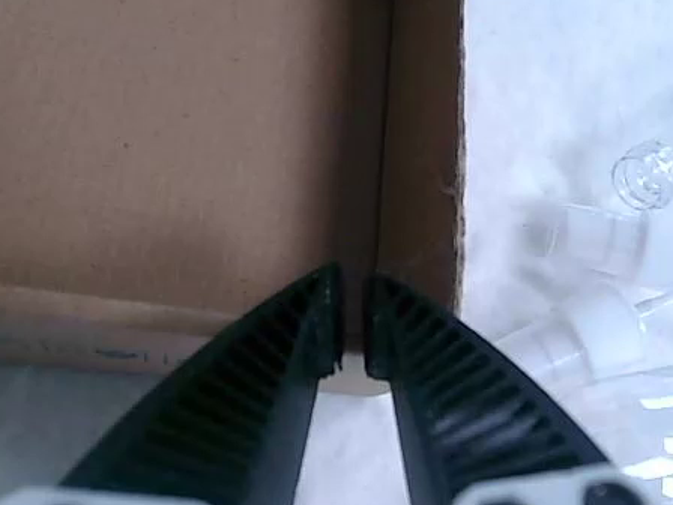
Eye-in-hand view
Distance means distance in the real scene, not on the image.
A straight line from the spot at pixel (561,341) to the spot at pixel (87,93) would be 0.151 m long.
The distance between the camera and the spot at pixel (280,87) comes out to 0.216 m.
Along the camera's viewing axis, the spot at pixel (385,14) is 0.233 m out.
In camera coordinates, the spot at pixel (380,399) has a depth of 0.199 m.
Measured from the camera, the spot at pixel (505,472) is 0.085 m away.
